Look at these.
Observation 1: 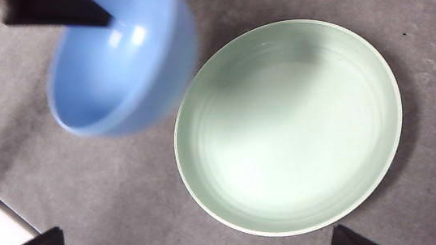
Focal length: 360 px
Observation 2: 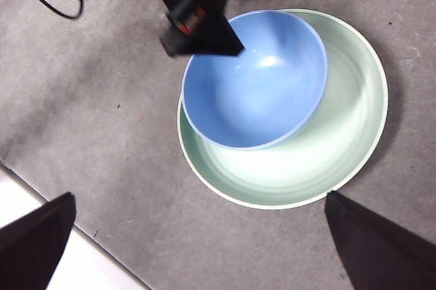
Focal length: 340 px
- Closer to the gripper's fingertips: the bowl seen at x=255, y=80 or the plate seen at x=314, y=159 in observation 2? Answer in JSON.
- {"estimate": "plate"}
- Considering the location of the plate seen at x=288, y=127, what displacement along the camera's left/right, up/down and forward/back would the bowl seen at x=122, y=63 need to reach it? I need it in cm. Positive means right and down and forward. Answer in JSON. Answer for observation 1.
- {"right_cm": 15.9, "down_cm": 6.6, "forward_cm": -2.9}
